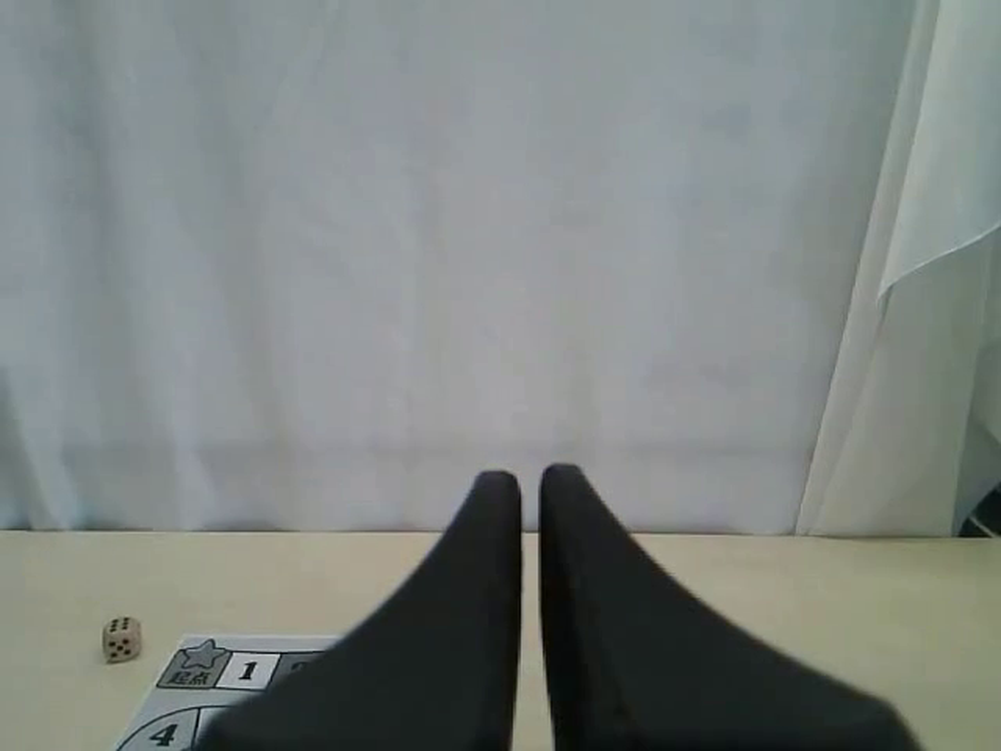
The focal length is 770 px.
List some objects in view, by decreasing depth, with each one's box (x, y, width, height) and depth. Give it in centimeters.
- white curtain: [0, 0, 1001, 534]; 83.2 cm
- wooden die: [102, 616, 40, 47]; 72.0 cm

